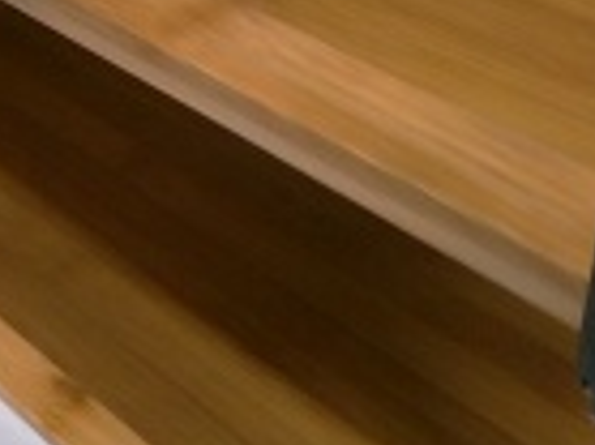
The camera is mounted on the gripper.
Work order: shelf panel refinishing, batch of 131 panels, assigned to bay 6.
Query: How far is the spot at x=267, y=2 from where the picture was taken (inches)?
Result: About 7.0 inches
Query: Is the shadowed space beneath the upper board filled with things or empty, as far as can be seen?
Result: The part of the space that is visible looks empty.
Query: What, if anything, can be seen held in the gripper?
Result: Nothing visible
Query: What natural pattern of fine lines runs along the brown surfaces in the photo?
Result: Woodgrain
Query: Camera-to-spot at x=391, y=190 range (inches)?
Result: About 5.9 inches
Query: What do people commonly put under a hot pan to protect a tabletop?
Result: A trivet
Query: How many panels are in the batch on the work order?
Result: 131 panels
